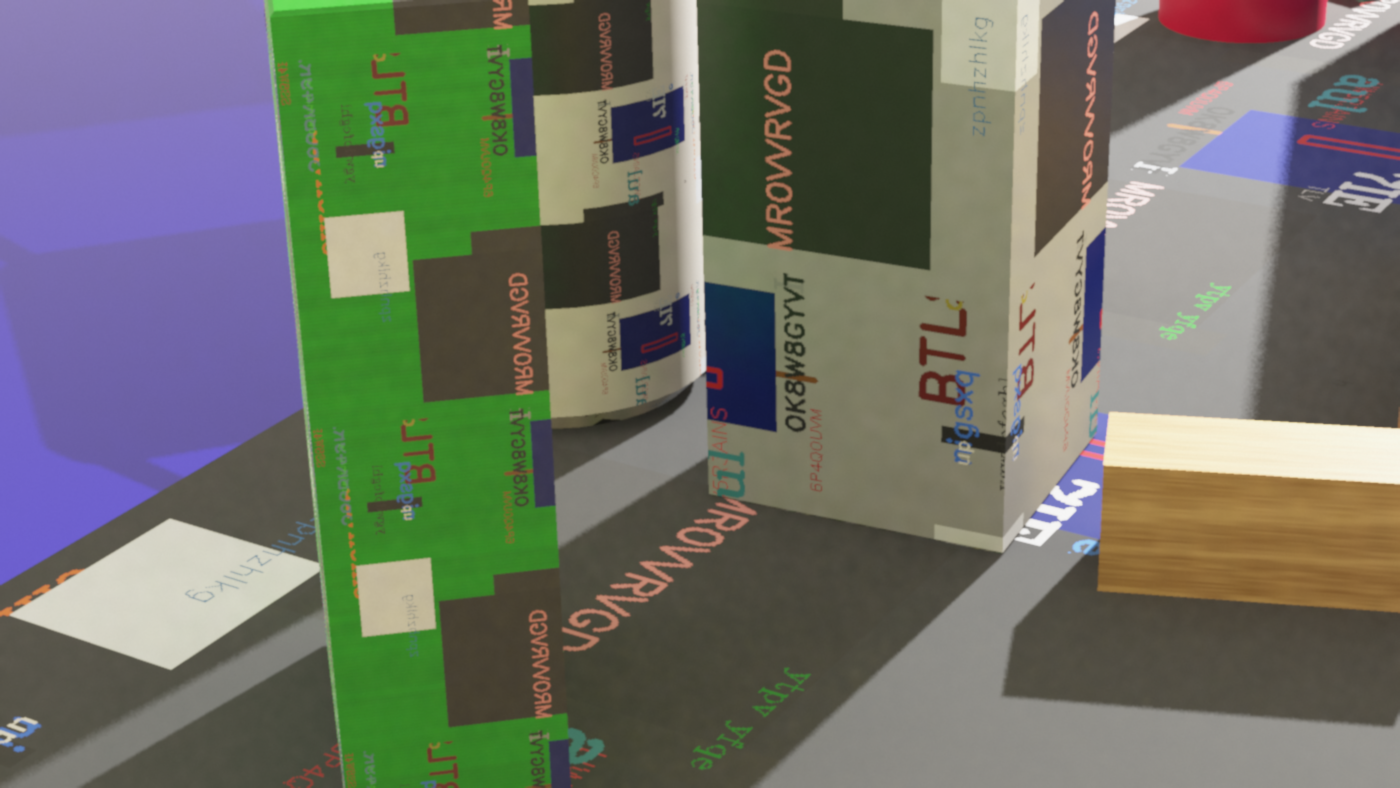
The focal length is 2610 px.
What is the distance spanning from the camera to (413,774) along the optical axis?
1.560 feet

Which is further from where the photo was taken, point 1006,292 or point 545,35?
point 545,35

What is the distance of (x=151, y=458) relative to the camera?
2653 mm

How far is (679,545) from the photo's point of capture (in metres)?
0.596

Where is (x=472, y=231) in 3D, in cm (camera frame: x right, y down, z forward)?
(-3.8, -2.7, 43.4)

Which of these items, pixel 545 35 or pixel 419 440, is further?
pixel 545 35

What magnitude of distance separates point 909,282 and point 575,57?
100 millimetres

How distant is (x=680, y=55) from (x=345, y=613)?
213 mm

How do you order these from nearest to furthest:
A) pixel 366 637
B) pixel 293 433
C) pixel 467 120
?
pixel 467 120 < pixel 366 637 < pixel 293 433

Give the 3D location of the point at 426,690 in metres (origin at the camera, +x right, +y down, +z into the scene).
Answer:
(-0.049, 0.053, 0.469)

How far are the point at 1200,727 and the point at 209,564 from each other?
225 mm

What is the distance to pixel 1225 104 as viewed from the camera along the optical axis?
0.867 m

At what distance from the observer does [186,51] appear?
3.910 m

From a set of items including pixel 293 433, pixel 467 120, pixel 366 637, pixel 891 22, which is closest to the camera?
pixel 467 120

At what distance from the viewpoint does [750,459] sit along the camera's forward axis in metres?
0.608

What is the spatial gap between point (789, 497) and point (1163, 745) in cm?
12.5

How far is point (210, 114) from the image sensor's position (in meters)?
3.639

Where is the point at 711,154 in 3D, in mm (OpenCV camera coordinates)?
(3, -53, 580)

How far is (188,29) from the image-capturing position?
4012 mm

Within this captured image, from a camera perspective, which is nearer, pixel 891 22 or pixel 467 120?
pixel 467 120

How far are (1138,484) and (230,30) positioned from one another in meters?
3.585

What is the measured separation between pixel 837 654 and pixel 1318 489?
0.108 metres

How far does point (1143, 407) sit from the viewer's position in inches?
25.84
